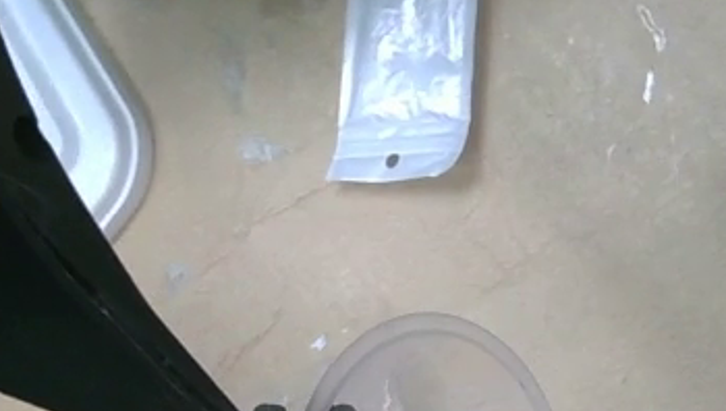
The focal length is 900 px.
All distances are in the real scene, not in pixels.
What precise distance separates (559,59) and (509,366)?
105 millimetres

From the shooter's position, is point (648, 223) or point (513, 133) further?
point (513, 133)

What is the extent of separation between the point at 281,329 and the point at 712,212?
6.66 inches

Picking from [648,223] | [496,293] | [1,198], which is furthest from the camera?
[496,293]

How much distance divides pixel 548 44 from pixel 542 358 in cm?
10.7

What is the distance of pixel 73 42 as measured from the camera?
442 mm

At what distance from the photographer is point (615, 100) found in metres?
0.30

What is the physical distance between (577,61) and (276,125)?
0.418 feet

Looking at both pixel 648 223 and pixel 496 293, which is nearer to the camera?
pixel 648 223

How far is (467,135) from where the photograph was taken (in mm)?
331

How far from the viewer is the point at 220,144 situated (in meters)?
0.40

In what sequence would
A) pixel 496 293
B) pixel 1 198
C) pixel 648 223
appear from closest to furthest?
pixel 1 198
pixel 648 223
pixel 496 293

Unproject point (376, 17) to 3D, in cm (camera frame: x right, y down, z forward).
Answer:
(0.4, -7.0, 35.5)

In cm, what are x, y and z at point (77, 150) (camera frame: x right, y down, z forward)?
(-13.6, -2.5, 42.8)

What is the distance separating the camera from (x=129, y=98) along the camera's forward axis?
42.8cm

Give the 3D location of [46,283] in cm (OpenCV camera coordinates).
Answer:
(-5.7, 1.4, 15.9)

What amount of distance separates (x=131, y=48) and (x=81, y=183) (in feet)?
0.23

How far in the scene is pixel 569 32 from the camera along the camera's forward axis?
0.32 meters

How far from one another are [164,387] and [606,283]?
0.17 m

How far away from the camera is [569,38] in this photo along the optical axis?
1.037 ft

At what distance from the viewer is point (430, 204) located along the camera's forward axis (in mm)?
336

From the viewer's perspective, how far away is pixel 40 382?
0.18 metres

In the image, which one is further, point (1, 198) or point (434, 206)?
point (434, 206)
